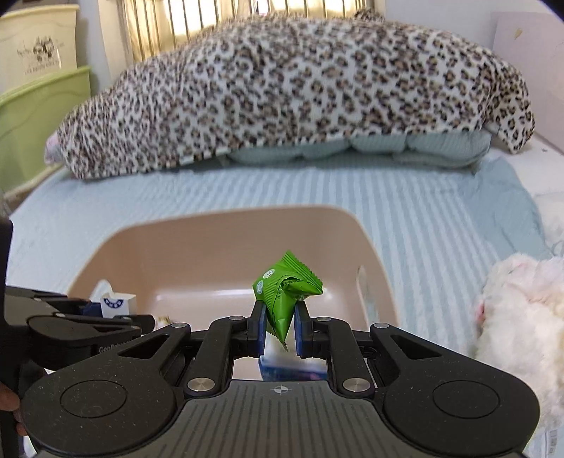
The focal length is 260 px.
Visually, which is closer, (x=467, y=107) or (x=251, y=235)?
(x=251, y=235)

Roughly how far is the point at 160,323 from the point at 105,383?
0.865 feet

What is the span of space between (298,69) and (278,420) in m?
0.566

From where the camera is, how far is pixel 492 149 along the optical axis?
0.500 metres

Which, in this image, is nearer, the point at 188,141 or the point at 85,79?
the point at 188,141

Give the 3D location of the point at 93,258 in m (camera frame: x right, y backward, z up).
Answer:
(-0.218, -0.247, -0.014)

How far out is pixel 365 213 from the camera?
1.428 feet

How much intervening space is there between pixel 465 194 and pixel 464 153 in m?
0.137

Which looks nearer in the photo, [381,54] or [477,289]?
[477,289]

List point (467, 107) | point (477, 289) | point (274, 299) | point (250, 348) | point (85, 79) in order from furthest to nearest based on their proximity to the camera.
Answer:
point (85, 79), point (467, 107), point (477, 289), point (274, 299), point (250, 348)

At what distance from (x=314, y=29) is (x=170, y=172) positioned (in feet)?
1.688

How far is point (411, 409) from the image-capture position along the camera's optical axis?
45 millimetres

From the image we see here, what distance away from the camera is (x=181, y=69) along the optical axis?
1.653 feet

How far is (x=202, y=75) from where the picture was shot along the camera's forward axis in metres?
0.486

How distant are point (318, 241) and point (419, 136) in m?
0.419

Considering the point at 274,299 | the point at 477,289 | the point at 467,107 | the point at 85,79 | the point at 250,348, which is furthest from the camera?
the point at 85,79

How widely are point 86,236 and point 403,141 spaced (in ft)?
2.467

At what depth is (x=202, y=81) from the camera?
0.490 metres

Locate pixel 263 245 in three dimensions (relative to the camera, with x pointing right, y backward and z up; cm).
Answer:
(-2.2, -30.5, 0.1)

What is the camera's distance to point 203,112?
0.526 m

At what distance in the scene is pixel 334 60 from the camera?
0.428m

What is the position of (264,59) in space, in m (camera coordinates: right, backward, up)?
(-0.038, -0.456, 0.400)

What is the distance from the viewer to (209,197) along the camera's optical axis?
52.7cm
